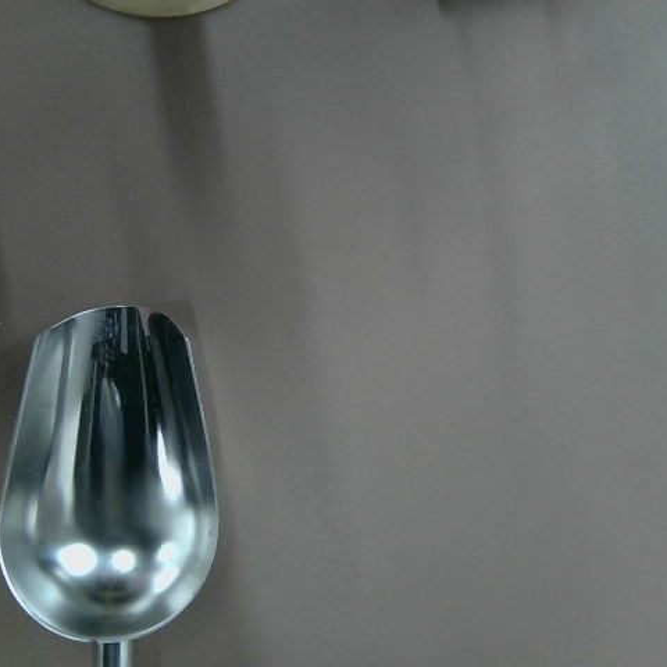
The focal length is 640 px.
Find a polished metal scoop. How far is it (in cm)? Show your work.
Position in the image: (107, 521)
Edges: (86, 639), (148, 311)
Apparent size = sqrt((148 - 86)**2 + (639 - 311)**2) = 334 px
Physical size ~ 14.6 cm
Distance from the camera = focal length * physical size / apparent size = 640 * 14.6 / 334 = 28.0 cm
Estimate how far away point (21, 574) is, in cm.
28.2
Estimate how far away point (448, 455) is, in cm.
32.9
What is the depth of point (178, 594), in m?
0.288
